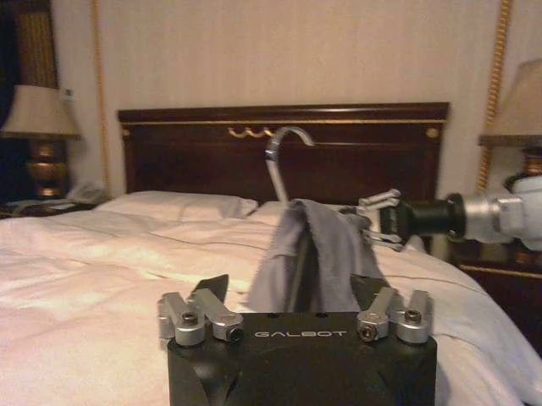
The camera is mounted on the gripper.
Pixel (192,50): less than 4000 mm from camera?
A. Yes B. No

A. Yes

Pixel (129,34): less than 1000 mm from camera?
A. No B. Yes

A. No

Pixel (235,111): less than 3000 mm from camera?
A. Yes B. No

A. Yes

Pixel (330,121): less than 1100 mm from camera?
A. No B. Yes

A. No

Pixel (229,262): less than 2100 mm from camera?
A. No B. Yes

B. Yes

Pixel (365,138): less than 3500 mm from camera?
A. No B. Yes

B. Yes

